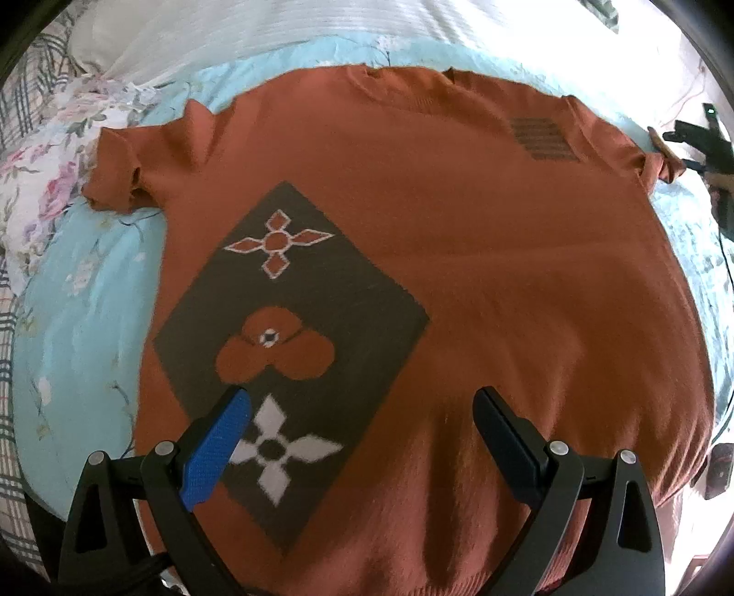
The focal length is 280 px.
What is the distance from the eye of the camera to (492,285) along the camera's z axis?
0.457 feet

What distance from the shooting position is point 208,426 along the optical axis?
73mm

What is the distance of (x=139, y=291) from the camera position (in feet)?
0.628

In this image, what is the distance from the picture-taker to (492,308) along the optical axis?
0.444 ft

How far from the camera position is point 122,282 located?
0.646ft

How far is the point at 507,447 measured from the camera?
3.00 inches

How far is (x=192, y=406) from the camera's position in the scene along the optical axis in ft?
0.434

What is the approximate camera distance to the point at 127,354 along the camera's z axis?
0.528ft

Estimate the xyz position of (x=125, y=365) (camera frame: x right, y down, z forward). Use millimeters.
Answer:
(-179, 43, 156)

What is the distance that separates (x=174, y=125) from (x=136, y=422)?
0.295m

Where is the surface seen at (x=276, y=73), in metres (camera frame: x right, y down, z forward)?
(-0.145, -0.402, 0.345)

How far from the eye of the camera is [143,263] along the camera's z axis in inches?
8.20

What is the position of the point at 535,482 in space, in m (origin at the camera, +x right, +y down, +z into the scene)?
(0.052, 0.052, 0.061)
